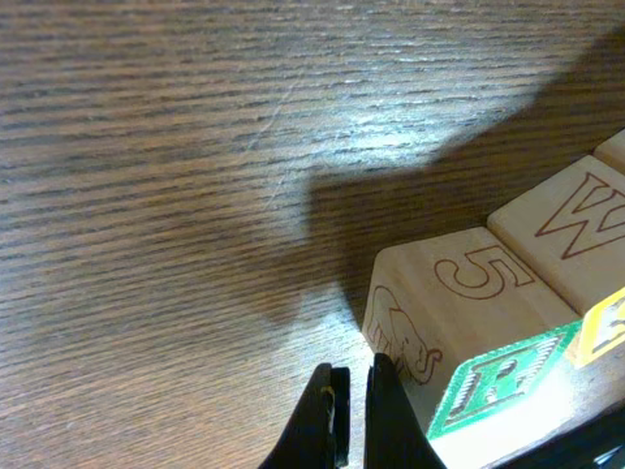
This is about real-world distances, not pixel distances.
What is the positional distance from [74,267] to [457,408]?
7.4 cm

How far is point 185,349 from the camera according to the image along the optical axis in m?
0.089

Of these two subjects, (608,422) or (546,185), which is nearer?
(546,185)

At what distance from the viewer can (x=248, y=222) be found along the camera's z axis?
75 mm

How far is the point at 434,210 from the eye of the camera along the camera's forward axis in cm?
8.9

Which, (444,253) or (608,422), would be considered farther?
(608,422)

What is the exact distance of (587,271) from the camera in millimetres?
78

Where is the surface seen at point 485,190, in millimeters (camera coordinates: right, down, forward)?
(38, -10, 91)

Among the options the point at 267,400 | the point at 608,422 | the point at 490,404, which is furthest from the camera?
the point at 608,422

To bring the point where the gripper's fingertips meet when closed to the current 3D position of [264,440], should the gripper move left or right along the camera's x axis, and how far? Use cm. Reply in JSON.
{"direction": "left", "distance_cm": 2.0}

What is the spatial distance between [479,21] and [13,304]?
0.086 meters

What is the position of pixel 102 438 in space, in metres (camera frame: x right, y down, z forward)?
(-0.047, 0.046, 0.097)

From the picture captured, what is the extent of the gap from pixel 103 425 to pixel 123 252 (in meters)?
0.048

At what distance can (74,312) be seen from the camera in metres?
0.073

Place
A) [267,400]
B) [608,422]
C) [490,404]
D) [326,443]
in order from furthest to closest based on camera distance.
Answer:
1. [608,422]
2. [267,400]
3. [490,404]
4. [326,443]

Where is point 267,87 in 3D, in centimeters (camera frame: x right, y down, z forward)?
(-0.6, -2.1, 6.1)

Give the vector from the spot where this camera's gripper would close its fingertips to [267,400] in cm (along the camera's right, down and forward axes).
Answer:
(-1.7, 1.0, 1.7)

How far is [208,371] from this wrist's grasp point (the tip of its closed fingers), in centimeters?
2.9

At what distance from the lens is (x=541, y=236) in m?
0.087

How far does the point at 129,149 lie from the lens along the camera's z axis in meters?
0.060

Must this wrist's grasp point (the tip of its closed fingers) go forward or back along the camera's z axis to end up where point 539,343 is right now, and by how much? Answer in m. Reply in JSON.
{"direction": "back", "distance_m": 0.020}

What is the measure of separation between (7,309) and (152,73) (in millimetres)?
44

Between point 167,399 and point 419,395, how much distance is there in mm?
56

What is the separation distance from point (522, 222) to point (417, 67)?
45 millimetres

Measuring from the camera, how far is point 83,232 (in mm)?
65

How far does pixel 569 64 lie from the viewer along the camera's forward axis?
77 mm

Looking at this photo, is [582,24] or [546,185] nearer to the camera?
[582,24]
